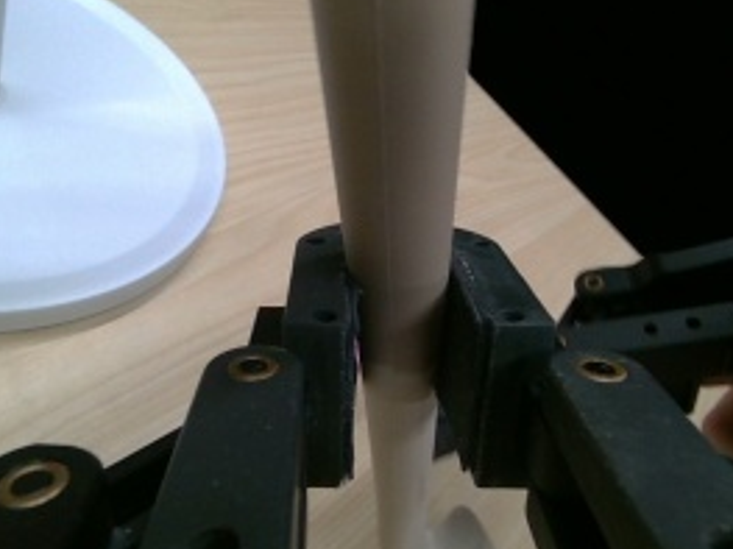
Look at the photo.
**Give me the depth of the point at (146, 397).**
Along the camera's viewing axis, the point at (146, 397) is 8.1 inches out.

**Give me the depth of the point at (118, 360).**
Along the camera's viewing axis, the point at (118, 360) is 8.2 inches out.

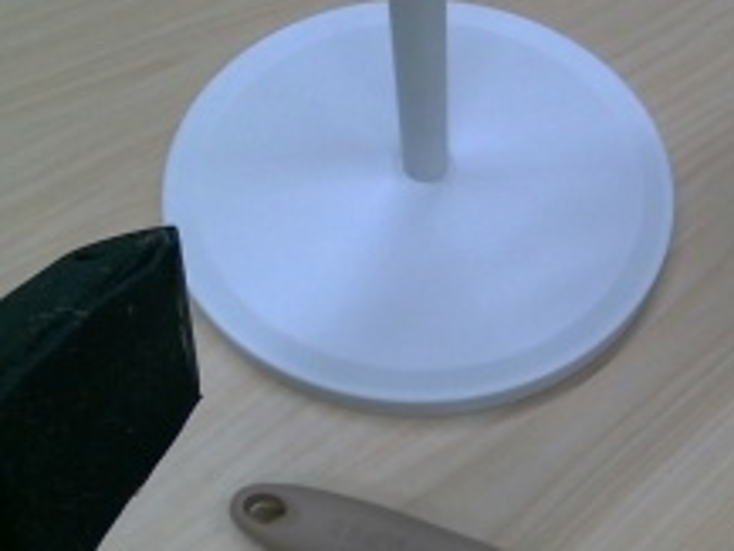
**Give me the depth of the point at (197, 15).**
Along the camera's viewing axis, the point at (197, 15) is 14.9 inches out.

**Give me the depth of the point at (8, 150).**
Along the camera's viewing axis, the point at (8, 150) is 13.3 inches out.

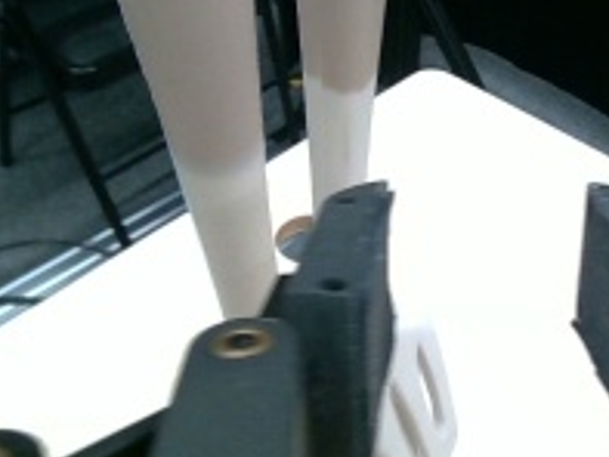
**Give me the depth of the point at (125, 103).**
Along the camera's viewing axis, the point at (125, 103) is 68.1 inches out.

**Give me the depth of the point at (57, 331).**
Along the camera's viewing axis, the point at (57, 331) is 18.4 inches out.

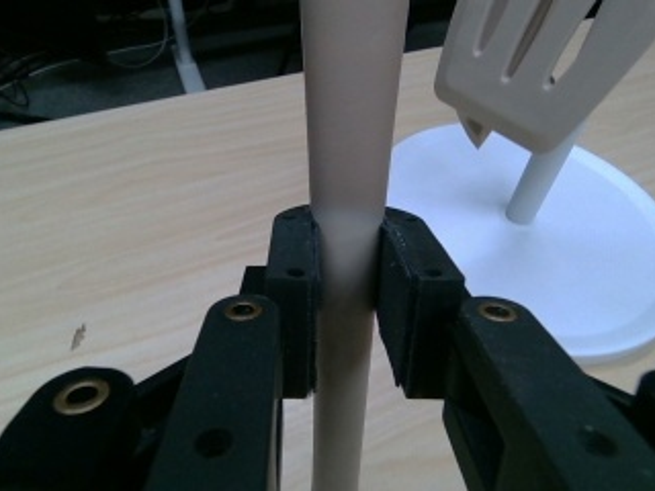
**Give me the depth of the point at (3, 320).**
Along the camera's viewing axis, the point at (3, 320) is 9.7 inches out.

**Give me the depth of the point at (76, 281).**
Along the camera's viewing axis, the point at (76, 281) is 10.5 inches out.

